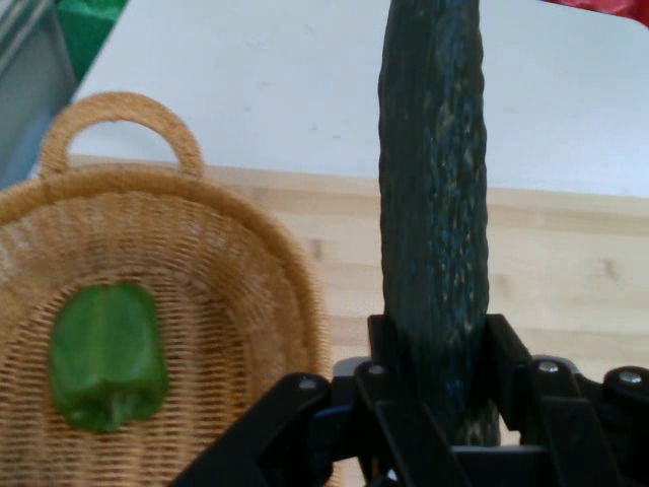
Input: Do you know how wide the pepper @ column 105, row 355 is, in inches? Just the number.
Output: 2.6
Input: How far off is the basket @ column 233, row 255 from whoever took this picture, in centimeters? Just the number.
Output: 46.1
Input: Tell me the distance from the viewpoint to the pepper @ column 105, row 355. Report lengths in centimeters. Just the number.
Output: 36.6
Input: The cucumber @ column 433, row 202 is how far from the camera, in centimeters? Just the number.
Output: 16.2
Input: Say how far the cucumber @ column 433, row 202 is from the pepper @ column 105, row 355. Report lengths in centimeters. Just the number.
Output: 27.0
